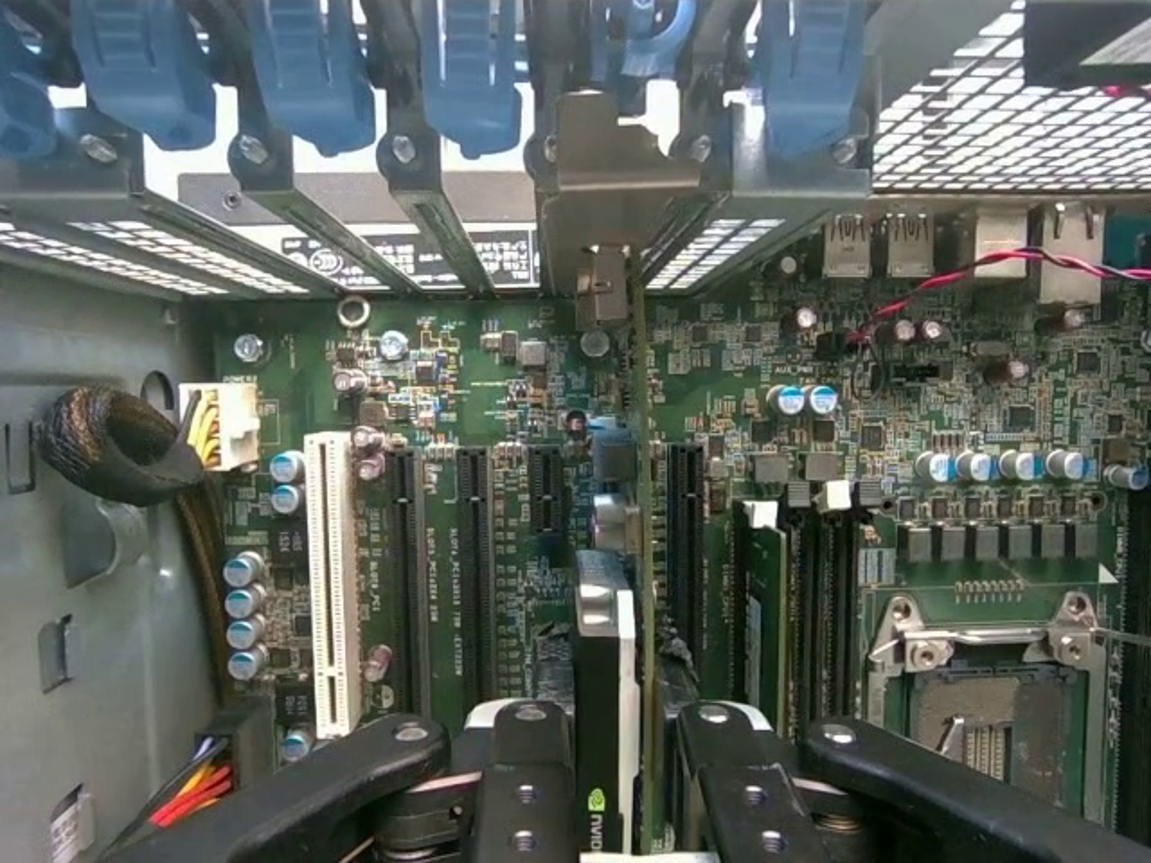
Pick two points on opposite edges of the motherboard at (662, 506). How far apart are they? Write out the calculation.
Physical span ~ 27.2 cm
Edge pixels: (237, 474), (1128, 543)
Span in the image = sqrt((1128 - 237)**2 + (543 - 474)**2) = 894 px
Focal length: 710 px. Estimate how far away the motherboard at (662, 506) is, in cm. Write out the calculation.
Depth = focal length * physical span / span in the image = 710 * 27.2 / 894 = 21.6 cm
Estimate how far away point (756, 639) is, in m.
0.20
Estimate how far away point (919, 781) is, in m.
0.09
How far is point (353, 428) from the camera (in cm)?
20.6
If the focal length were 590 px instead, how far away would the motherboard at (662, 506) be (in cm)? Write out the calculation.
Depth = focal length * physical span / span in the image = 590 * 27.2 / 894 = 18.0 cm
